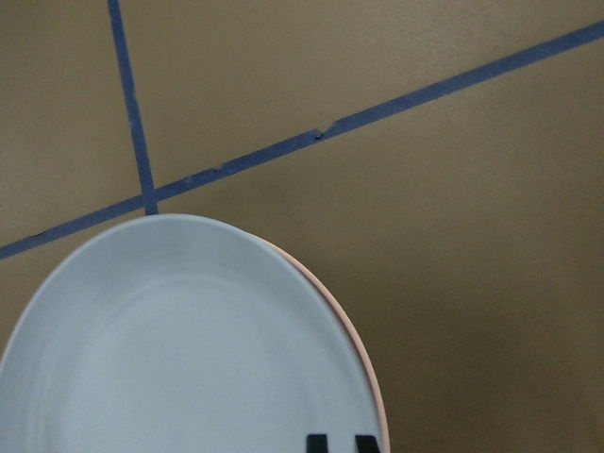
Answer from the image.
Looking at this photo, what's the depth of the spot at <110, 49>?
(1) 0.175 m
(2) 0.350 m
Answer:
2
What's the spatial distance between the spot at <360, 185> and the spot at <551, 98>?
(1) 0.060 m
(2) 0.121 m
Answer:
2
whats closer to the camera the spot at <78, 143> or the spot at <404, 220>
(1) the spot at <78, 143>
(2) the spot at <404, 220>
Answer:
2
